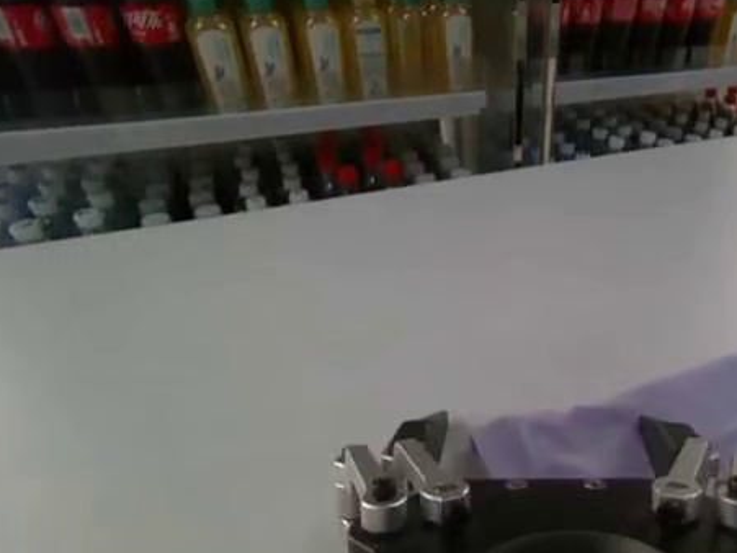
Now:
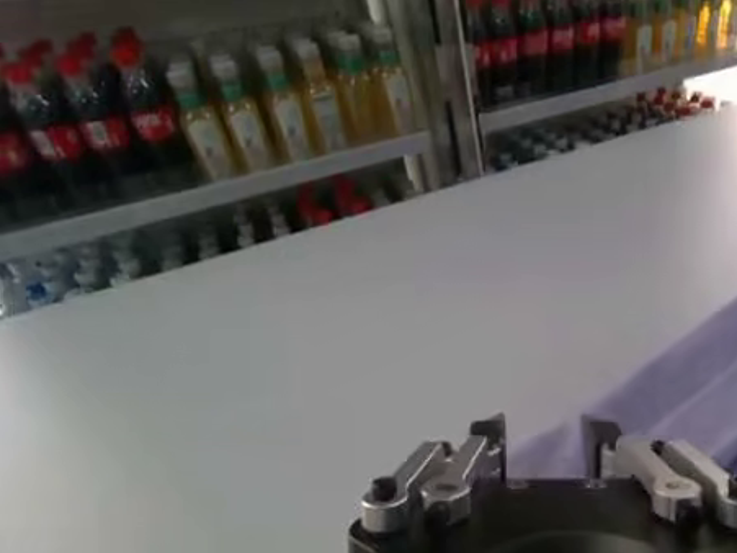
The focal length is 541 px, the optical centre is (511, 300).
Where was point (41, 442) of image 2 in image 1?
out of view
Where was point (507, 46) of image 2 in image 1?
[591, 4]
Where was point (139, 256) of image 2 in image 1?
[115, 188]
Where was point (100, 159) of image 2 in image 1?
[75, 58]
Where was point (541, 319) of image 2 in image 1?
out of view
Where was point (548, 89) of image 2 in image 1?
[625, 65]
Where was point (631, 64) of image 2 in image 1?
[720, 52]
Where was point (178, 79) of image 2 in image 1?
out of view
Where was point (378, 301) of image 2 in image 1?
[484, 331]
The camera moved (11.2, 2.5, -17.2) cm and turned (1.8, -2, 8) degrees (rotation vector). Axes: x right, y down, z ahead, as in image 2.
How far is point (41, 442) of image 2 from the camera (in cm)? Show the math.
Same point in image 1: out of view, so can't triangulate
Depth ≈ 35.4 cm
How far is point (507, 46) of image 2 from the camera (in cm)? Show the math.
Same point in image 1: (591, 4)
Lens distortion: small
With the camera's turn undone = (591, 4) rotated by (-1.8, 2, -8) degrees = (568, 15)
Parallax in x = 568 − 507 = 61 px
Pixels from centre = 568 − 511 = 57 px
Depth = (focal length × move right − pixels from centre × move ahead) ÷ parallax = (541 × 11.2 − 57 × (-17.2)) ÷ 61 = (6059.2 − (-980.4)) ÷ 61 = 7039.6 ÷ 61 = 115.4 cm
